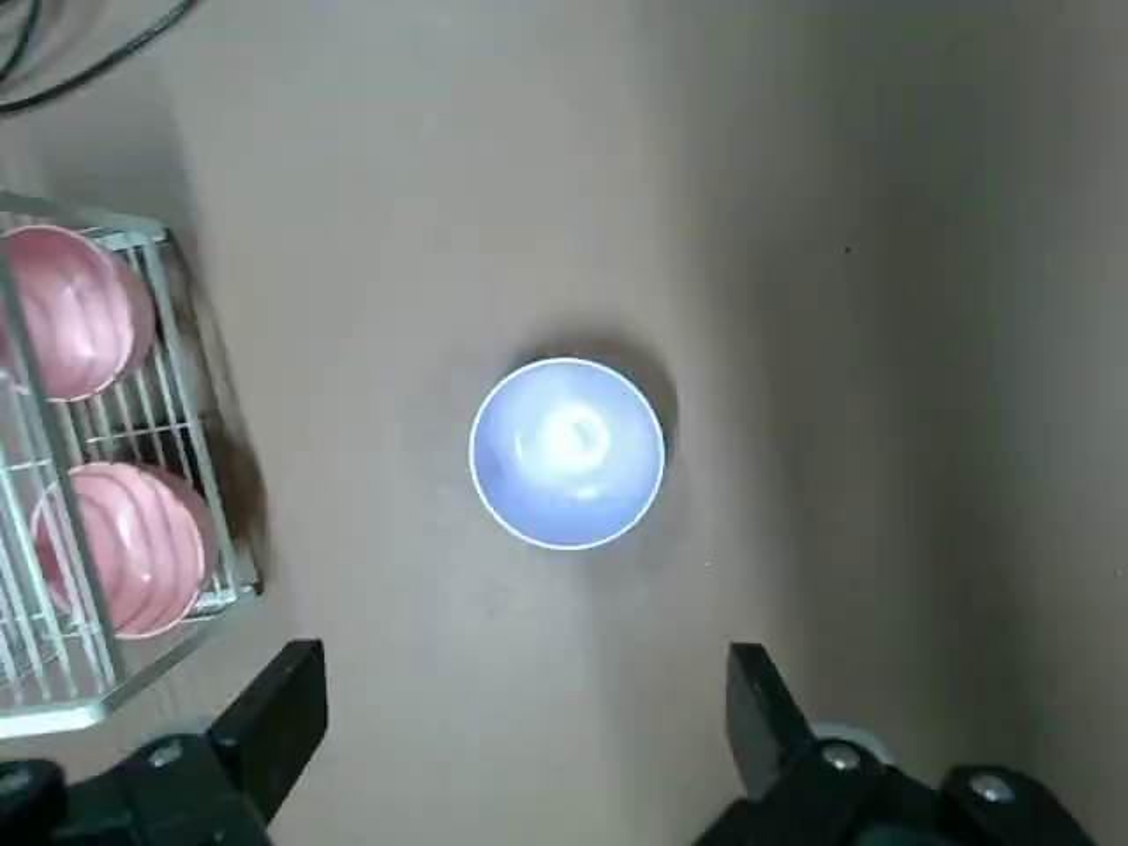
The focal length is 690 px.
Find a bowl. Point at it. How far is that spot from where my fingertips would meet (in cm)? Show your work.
Where the fingertips would meet: at (530, 654), depth: about 15.6 cm
Bowl: at (566, 436), depth: about 51.0 cm
Ahead = object depth - fingertip depth = 51.0 - 15.6 = 35.4 cm
Right of the fingertips: about 0.8 cm
Down from the fingertips: about -4.8 cm
Straight-line distance = sqrt(ahead^2 + right^2 + down^2) = sqrt(35.4^2 + 0.8^2 + (-4.8)^2) = 35.7 cm
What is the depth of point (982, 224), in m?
0.471
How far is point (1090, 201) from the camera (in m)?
0.461
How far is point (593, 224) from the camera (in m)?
0.497
